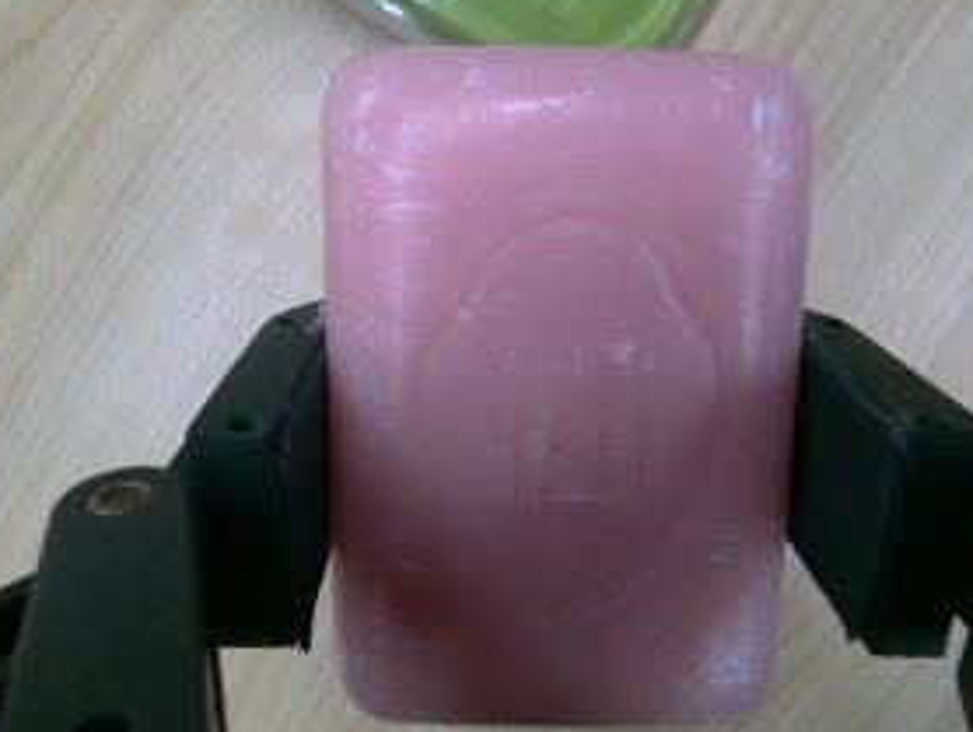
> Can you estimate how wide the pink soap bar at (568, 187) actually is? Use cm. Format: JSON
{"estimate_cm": 5}
